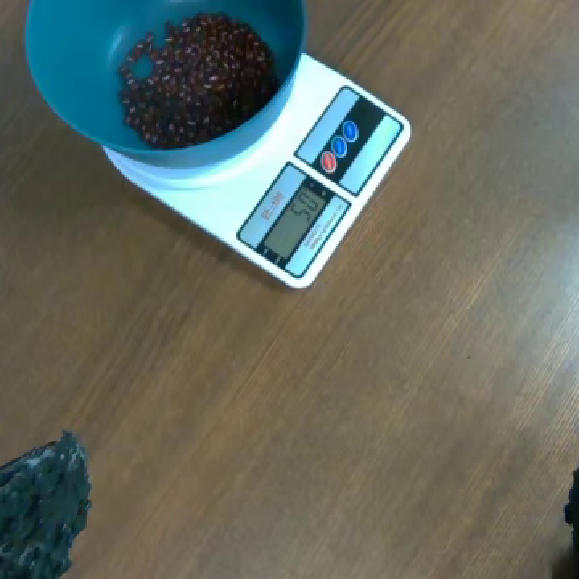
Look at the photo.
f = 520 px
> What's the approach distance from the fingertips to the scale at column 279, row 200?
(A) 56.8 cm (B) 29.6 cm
B
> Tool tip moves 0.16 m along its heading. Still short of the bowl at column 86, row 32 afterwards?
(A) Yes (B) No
A
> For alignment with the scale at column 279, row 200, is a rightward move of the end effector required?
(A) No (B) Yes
A
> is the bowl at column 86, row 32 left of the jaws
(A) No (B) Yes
B
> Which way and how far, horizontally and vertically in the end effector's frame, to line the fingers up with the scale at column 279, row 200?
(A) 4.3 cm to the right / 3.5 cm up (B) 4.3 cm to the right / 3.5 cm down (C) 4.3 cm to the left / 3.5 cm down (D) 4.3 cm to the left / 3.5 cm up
C
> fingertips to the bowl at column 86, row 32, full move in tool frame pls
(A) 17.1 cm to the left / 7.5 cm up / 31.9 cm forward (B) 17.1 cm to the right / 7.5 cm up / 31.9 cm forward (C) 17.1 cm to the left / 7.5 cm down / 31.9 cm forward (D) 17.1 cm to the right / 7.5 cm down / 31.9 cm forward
A
